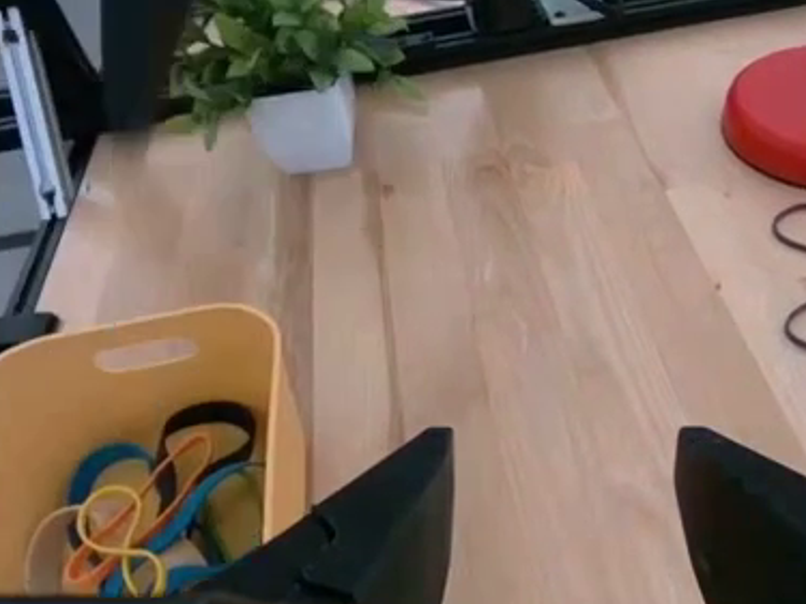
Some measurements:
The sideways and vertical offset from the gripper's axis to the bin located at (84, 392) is 206 millimetres left and 85 millimetres down.
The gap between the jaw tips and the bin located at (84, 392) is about 300 millimetres.
